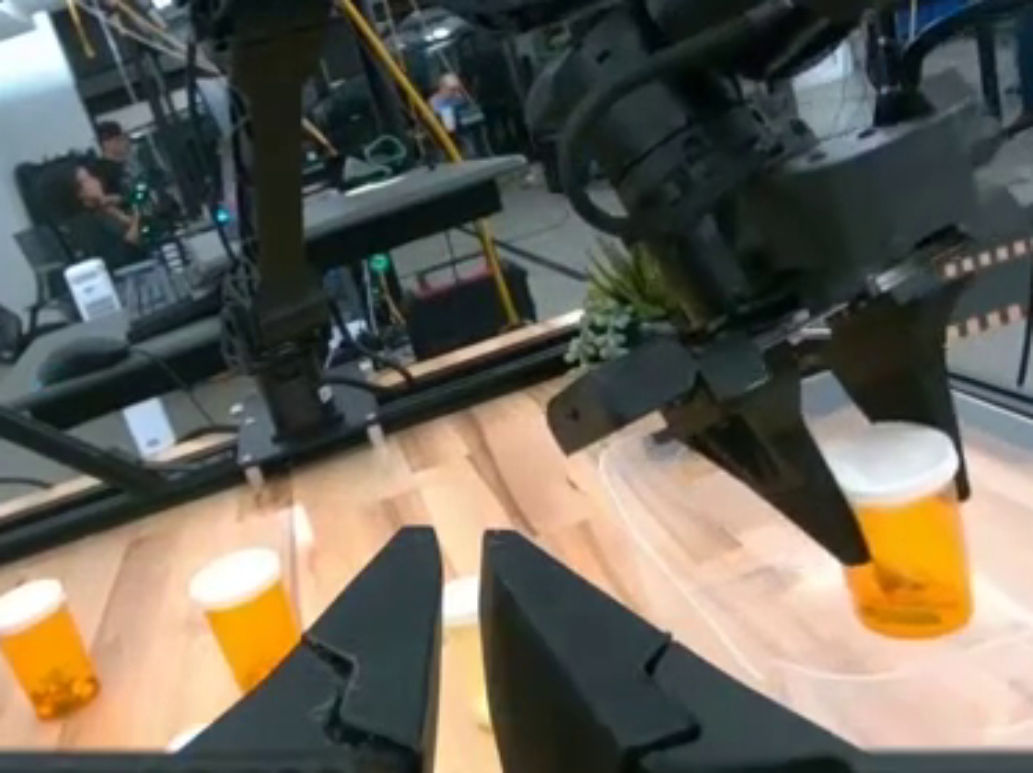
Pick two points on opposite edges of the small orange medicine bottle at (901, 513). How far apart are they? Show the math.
Actual size ≈ 7.6 cm
Endpoints: (886, 424), (923, 636)
Size in the image = √((923 - 886)² + (636 - 424)²) = 215 px
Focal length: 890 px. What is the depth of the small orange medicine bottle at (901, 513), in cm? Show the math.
Depth = focal length · actual size / size in the image = 890 · 7.6 / 215 = 31.5 cm
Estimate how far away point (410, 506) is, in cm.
61.9
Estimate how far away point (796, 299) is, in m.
0.289
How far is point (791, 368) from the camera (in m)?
0.298
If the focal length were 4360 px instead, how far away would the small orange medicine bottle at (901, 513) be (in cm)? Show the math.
Depth = focal length · actual size / size in the image = 4360 · 7.6 / 215 = 154.1 cm
